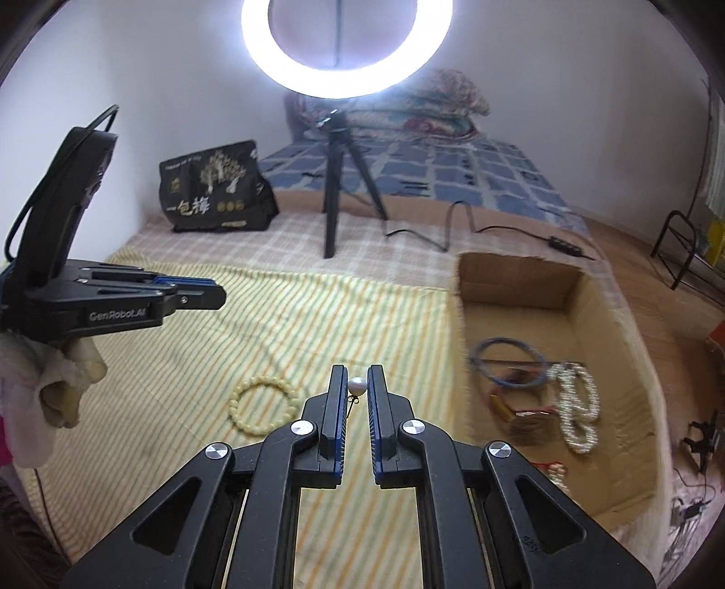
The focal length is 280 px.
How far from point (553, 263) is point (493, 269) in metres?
0.073

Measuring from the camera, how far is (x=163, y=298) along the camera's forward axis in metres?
0.123

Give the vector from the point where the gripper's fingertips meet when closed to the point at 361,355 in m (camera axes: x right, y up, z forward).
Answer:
(0.004, -0.013, 0.124)

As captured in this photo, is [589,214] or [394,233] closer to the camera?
[394,233]

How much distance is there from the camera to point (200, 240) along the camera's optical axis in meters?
0.427

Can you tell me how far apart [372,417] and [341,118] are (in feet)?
1.172

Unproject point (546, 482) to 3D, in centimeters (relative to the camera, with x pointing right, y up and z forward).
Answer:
(5.0, -4.8, 4.9)

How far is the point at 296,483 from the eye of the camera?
0.213 feet

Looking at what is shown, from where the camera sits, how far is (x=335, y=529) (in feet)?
0.479

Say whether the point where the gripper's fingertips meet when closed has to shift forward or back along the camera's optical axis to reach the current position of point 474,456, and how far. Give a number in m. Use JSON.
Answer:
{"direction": "back", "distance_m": 0.061}

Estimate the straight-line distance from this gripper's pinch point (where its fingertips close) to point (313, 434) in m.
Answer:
0.056

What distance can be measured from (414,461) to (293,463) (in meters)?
0.034

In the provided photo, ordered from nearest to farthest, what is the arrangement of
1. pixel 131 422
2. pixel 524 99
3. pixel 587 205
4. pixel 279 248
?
pixel 131 422, pixel 279 248, pixel 524 99, pixel 587 205

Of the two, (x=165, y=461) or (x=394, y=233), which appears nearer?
(x=165, y=461)

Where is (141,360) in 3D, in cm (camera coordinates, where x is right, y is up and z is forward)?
(-25.0, -6.9, 24.8)

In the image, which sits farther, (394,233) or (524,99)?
(524,99)

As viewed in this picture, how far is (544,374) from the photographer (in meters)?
0.198

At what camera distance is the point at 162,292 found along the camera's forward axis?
127mm

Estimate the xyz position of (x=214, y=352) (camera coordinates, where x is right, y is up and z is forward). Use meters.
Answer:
(-0.147, -0.053, 0.259)

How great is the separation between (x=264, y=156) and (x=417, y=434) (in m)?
1.078

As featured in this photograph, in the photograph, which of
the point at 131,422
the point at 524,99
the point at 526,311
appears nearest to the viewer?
the point at 131,422

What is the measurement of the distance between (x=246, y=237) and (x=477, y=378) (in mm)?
389

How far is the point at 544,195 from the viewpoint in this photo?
1.996 ft

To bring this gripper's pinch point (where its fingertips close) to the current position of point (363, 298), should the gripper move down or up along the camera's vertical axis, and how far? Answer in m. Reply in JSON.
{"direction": "up", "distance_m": 0.039}

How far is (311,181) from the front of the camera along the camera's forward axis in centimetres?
61.3

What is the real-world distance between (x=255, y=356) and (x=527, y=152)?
1.619 m

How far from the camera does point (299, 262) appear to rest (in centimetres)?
36.4
